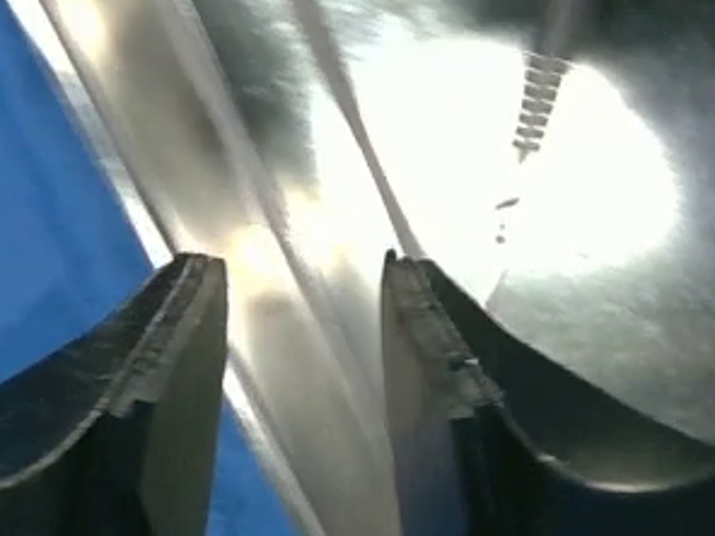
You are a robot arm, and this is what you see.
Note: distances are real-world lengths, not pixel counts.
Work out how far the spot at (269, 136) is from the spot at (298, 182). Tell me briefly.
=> Approximately 1.3cm.
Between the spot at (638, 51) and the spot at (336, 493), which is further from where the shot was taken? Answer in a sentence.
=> That would be the spot at (336, 493).
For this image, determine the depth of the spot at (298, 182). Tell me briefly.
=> Close to 22.0cm.
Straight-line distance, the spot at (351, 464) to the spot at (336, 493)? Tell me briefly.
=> Around 1.3cm, point to point.
